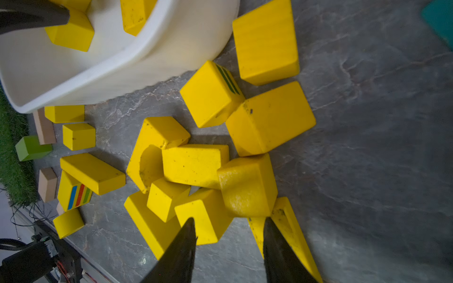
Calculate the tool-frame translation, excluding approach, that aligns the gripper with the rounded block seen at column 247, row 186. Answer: Move 11 millimeters to the right and 22 millimeters up.
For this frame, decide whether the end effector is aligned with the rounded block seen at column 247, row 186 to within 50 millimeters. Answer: yes
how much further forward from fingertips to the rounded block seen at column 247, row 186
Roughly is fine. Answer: Something like 1 centimeter.
